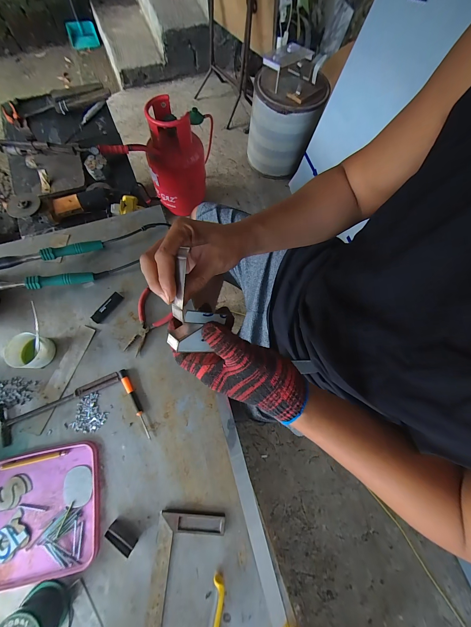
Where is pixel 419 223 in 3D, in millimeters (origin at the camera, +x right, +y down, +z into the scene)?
(178, -90, 242)

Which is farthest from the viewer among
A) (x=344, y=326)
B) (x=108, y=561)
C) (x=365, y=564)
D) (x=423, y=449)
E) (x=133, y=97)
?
(x=133, y=97)

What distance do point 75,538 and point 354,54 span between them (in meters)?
1.686

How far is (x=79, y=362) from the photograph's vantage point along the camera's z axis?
1.701ft

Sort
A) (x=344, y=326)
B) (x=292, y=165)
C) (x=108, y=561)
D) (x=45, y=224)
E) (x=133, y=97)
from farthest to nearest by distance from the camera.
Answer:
1. (x=133, y=97)
2. (x=292, y=165)
3. (x=45, y=224)
4. (x=108, y=561)
5. (x=344, y=326)

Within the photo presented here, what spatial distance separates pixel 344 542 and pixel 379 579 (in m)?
0.175

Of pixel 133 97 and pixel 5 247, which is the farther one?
pixel 133 97

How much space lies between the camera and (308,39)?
6.145 feet

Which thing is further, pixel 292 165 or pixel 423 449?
pixel 292 165

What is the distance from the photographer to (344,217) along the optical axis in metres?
0.386

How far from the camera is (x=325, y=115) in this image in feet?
3.853

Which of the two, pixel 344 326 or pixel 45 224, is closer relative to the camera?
pixel 344 326

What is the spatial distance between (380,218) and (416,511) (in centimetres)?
31.5

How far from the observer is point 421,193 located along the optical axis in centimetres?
23.9

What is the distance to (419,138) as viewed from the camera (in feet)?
0.796

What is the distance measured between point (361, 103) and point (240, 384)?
4.705 feet

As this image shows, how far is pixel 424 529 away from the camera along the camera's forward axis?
0.283 m

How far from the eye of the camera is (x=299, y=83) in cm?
124.7

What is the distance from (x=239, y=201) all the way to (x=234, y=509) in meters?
1.567

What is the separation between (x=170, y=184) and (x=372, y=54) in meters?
0.993

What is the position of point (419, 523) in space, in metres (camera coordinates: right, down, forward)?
(0.187, 0.212, 0.283)

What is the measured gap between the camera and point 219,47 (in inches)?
71.72

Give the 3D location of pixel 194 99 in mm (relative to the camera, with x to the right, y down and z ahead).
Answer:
(-335, -1707, 1807)
